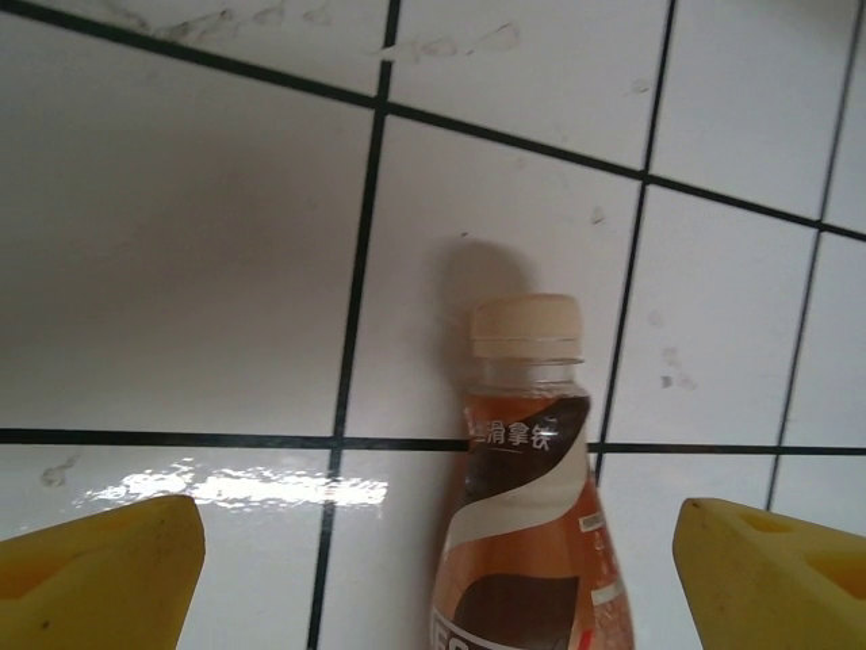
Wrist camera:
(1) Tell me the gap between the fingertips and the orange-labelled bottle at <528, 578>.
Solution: 0.059 m
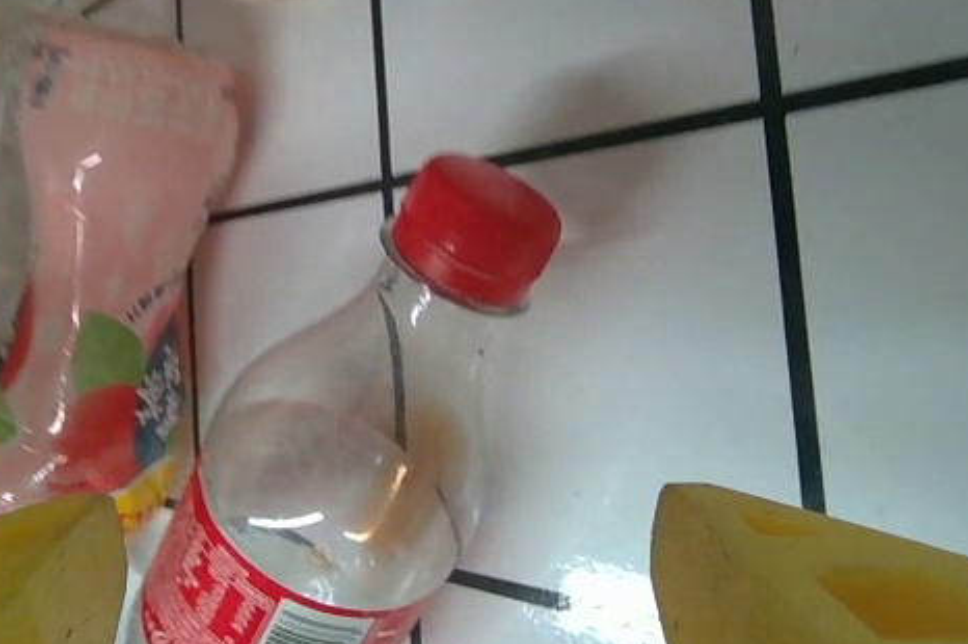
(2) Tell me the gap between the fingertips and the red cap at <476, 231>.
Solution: 0.064 m
